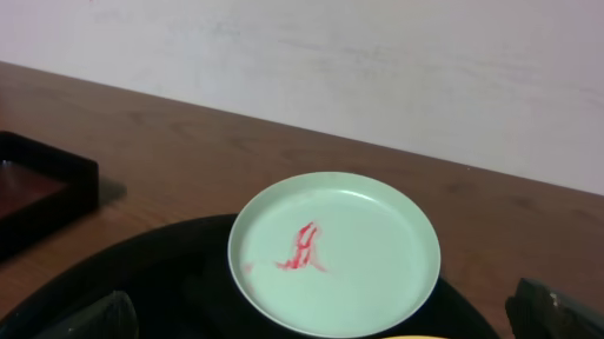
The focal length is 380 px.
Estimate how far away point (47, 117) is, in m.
0.610
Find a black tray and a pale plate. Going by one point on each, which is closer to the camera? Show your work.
Black tray: pixel (206, 332), depth ≈ 28.3 cm
Pale plate: pixel (334, 254), depth ≈ 34.9 cm
Compare the depths: 28.3 < 34.9
Closer: black tray
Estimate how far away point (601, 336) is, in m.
0.066
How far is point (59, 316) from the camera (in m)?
0.281
